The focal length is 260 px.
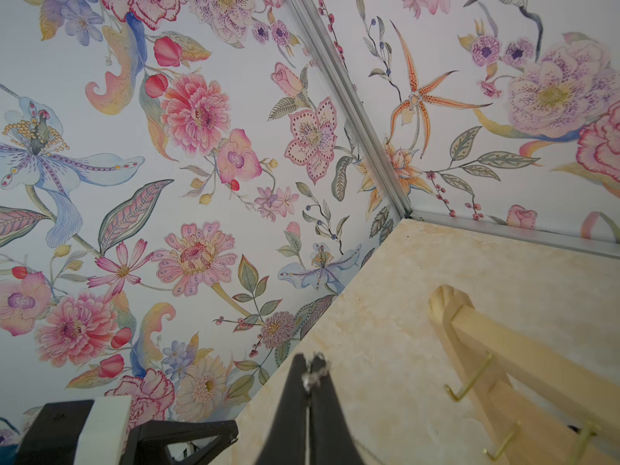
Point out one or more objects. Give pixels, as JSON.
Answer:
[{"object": "necklace", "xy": [312, 376]}]

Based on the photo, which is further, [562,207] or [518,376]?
[562,207]

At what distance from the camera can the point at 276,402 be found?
0.527 metres

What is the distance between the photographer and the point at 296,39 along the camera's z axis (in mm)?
531

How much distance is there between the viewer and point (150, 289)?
487mm

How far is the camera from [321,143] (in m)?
0.599

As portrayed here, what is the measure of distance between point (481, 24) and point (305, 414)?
0.469 metres

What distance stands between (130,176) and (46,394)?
36.9 centimetres

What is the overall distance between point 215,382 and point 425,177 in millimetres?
640

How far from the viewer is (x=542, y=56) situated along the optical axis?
0.316m

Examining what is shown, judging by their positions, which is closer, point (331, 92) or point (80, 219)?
point (80, 219)

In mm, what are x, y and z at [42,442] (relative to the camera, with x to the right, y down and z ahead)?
(-137, 100, 135)

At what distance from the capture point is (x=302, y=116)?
1.859 ft

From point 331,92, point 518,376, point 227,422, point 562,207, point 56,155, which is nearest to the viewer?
point 518,376

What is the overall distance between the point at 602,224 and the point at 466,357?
408 mm

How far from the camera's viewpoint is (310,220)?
0.623 meters

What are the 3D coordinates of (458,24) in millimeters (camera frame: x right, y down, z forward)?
(210, -274, 360)

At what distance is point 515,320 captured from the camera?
388mm
